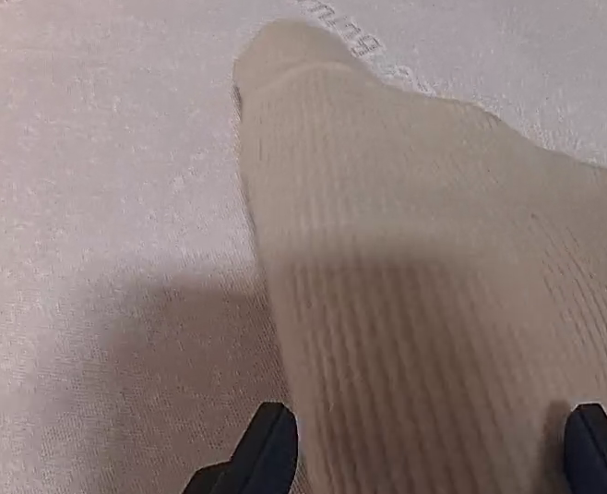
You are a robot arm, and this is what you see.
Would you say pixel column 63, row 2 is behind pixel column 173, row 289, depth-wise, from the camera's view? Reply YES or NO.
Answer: YES.
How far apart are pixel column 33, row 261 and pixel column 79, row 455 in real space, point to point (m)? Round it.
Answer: 0.08 m.
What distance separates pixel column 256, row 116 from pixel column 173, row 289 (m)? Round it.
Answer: 0.10 m.
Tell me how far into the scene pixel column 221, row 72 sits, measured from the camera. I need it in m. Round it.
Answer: 0.31 m.
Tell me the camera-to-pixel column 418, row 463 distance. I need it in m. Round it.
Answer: 0.13 m.
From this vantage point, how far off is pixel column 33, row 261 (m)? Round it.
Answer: 0.22 m.
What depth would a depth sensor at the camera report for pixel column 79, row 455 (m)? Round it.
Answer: 0.18 m.
